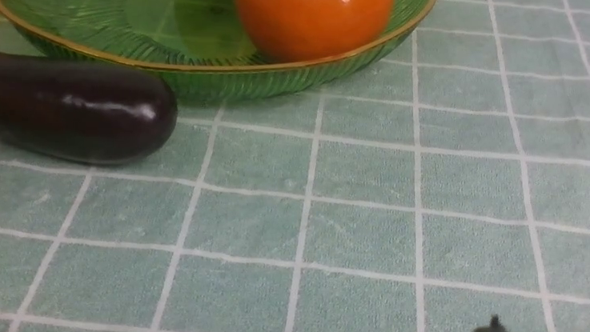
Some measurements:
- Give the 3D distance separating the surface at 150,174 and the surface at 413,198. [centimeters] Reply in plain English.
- Roughly 11.6 cm in a straight line.
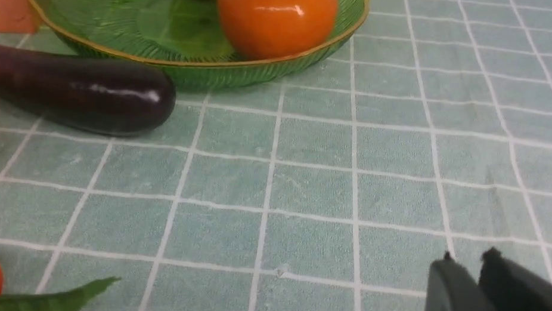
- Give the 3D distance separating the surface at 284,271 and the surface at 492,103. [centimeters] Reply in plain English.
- Roughly 20.3 cm in a straight line.
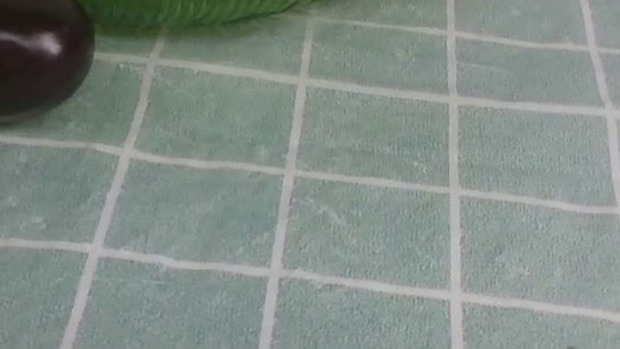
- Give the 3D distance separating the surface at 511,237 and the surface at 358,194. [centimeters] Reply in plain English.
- Roughly 4.4 cm in a straight line.
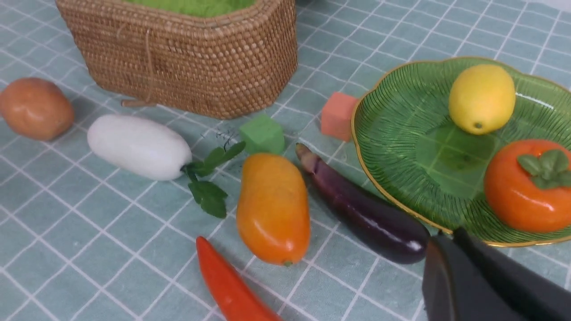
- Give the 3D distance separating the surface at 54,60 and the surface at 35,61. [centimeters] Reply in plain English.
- Roughly 2.9 cm in a straight line.
